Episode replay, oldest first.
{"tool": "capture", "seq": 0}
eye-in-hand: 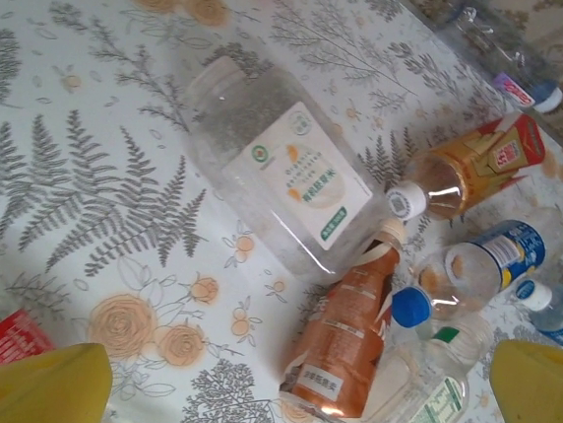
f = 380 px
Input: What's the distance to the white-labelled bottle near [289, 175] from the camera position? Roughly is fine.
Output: Relative to the camera, the white-labelled bottle near [289, 175] sits at a depth of 255 mm.
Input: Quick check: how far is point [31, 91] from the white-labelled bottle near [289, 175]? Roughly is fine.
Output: The segment joining point [31, 91] and the white-labelled bottle near [289, 175] has a length of 167 mm.
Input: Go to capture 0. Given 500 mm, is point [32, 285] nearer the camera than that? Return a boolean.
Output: True
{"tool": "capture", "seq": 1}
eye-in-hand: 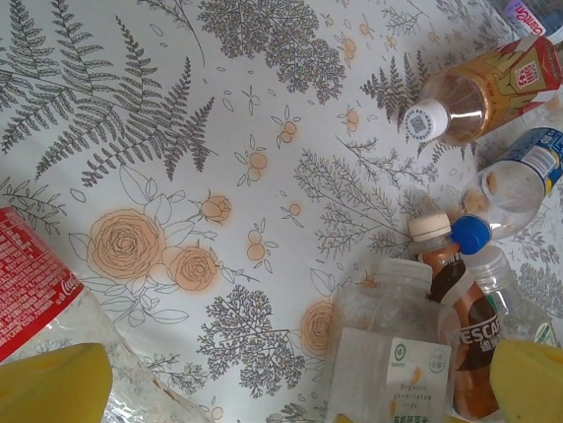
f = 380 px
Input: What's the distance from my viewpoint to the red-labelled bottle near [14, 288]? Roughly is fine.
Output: The picture puts the red-labelled bottle near [14, 288] at a depth of 140 mm.
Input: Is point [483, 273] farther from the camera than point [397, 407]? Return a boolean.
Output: True
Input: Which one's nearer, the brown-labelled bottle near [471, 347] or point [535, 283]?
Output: Measured from the camera, the closer of the brown-labelled bottle near [471, 347] and point [535, 283] is the brown-labelled bottle near [471, 347].
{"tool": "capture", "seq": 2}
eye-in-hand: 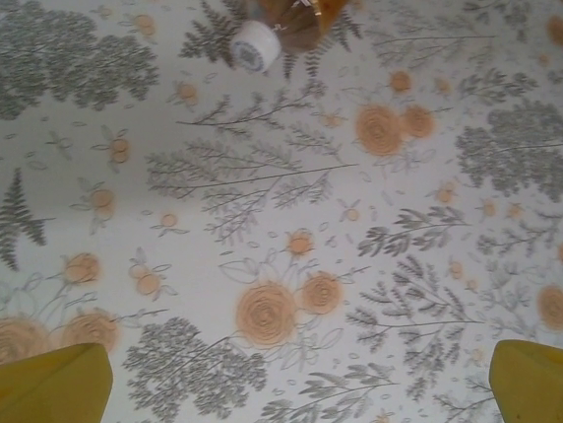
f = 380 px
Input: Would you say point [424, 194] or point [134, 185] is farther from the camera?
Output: Ranking point [424, 194] and point [134, 185] by depth, the farther comes out as point [424, 194].
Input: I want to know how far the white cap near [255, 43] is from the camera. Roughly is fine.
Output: Judging by eye, the white cap near [255, 43] is 248 mm from the camera.
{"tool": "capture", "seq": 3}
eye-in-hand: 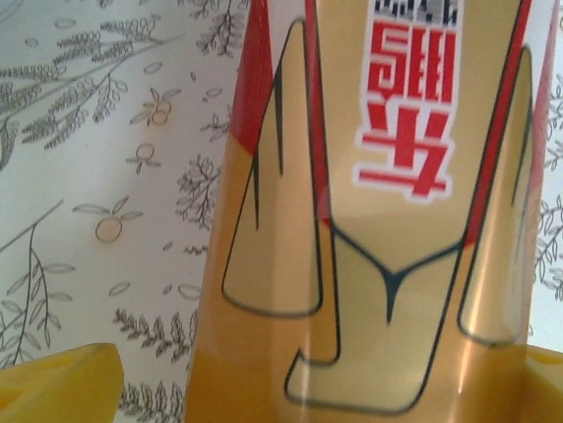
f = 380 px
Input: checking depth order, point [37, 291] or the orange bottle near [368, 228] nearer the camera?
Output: In the depth comparison of point [37, 291] and the orange bottle near [368, 228], the closer one is the orange bottle near [368, 228].
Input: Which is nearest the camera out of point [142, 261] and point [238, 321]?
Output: Looking at point [142, 261] and point [238, 321], what sits nearer the lens is point [238, 321].
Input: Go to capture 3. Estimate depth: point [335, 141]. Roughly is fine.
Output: Measured from the camera, point [335, 141] is 58 mm away.
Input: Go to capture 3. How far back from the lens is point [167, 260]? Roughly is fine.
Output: From where the picture was taken, point [167, 260] is about 122 mm away.
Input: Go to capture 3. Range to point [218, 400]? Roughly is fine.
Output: Point [218, 400] lies at roughly 63 mm from the camera.
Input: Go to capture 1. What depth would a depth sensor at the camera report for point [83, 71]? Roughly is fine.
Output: The range from the camera to point [83, 71] is 213 mm.
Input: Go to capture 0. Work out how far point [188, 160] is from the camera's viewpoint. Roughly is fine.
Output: Point [188, 160] appears at a camera distance of 278 mm.
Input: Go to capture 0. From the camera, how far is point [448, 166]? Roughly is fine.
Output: The distance from the camera to point [448, 166] comes out to 317 mm.
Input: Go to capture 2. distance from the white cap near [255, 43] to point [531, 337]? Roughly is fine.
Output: distance from the white cap near [255, 43] to point [531, 337] is roughly 318 mm
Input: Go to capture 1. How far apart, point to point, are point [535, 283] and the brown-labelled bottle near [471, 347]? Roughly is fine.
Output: The segment joining point [535, 283] and the brown-labelled bottle near [471, 347] has a length of 210 mm.
